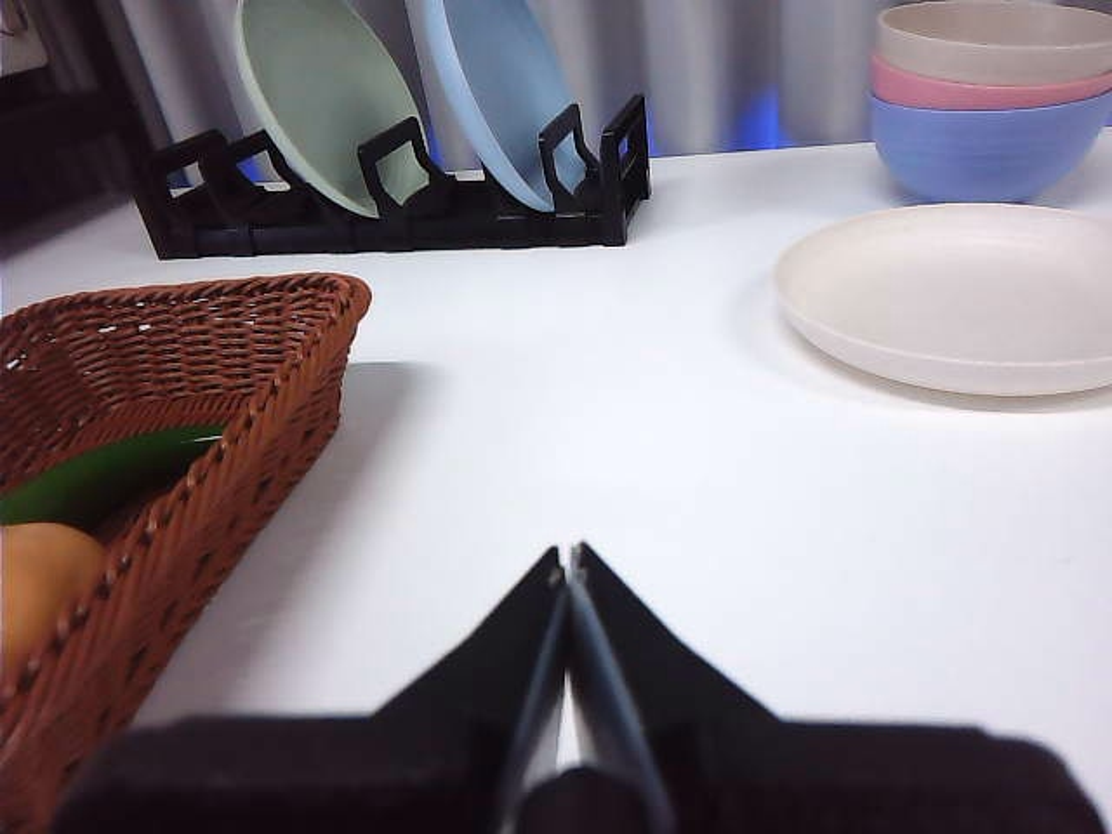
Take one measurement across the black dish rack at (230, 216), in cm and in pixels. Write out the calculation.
Physical span ≈ 41.7 cm
Opposite edges: (142, 210), (649, 169)
Span in the image = sqrt((649 - 142)^2 + (210 - 169)^2) = 509 px
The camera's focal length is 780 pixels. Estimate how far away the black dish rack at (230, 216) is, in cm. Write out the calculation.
Distance from the camera = focal length * physical span / span in the image = 780 * 41.7 / 509 = 63.9 cm
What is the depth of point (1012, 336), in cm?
37.7
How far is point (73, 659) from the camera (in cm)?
19.7
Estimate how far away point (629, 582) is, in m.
0.28
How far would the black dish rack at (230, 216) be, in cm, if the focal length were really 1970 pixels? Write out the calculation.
Distance from the camera = focal length * physical span / span in the image = 1970 * 41.7 / 509 = 161.4 cm
